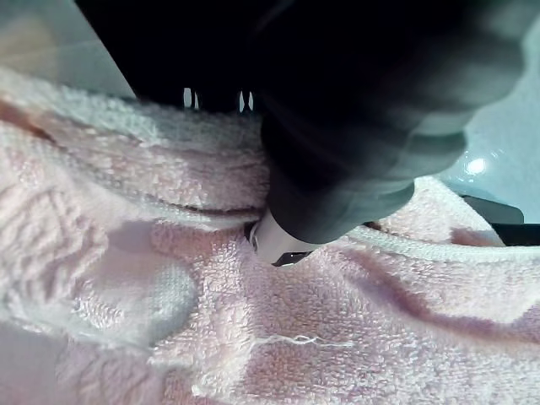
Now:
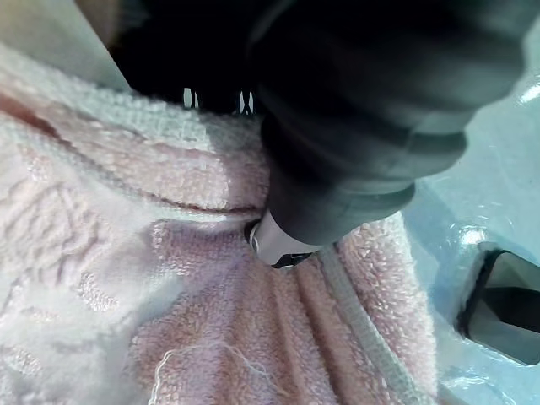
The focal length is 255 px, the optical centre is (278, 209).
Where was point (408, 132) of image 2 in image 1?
on the gripper
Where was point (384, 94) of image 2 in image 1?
on the gripper
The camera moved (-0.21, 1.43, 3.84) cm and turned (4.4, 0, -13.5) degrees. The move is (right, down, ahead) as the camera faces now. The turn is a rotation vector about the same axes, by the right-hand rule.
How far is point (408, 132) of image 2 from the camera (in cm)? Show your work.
Same point in image 1: it moves with the camera, so can't triangulate
Depth by eye ~ 5.3 cm
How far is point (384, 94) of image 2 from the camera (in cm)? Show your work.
Same point in image 1: it moves with the camera, so can't triangulate
Depth by eye ~ 4.7 cm
